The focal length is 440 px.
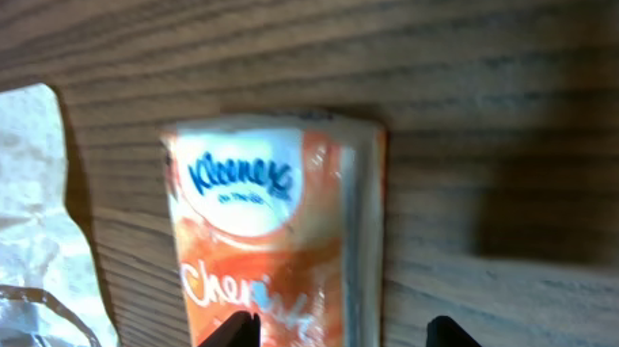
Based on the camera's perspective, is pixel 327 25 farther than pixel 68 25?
No

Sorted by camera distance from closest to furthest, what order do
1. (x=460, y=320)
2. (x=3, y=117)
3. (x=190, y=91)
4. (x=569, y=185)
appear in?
(x=569, y=185) < (x=460, y=320) < (x=190, y=91) < (x=3, y=117)

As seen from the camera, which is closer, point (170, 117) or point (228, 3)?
point (228, 3)

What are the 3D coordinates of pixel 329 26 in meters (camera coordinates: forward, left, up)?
(0.109, -0.005, 0.036)

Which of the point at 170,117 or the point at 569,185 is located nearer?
the point at 569,185

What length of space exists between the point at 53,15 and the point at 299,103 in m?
0.098

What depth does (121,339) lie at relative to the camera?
196 mm

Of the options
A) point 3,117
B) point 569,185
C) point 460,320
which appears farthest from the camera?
point 3,117

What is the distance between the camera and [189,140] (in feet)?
0.350

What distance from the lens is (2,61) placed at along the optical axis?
0.178 meters

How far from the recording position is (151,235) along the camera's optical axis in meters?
0.165

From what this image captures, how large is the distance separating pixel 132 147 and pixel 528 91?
0.414 feet

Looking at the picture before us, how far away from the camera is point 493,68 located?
9.3 cm

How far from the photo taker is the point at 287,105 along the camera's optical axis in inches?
4.77

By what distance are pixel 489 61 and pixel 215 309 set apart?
0.300 feet

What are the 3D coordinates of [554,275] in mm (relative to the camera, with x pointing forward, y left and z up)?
(99, -58, -24)

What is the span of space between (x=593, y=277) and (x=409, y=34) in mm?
70

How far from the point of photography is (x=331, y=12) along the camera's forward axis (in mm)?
107

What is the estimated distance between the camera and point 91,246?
0.184 m

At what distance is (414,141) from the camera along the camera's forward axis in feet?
0.348

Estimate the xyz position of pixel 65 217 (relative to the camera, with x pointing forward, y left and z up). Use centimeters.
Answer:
(16.8, 8.8, -1.6)

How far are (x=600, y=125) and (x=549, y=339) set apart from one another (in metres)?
0.054

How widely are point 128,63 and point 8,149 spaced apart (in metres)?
0.072
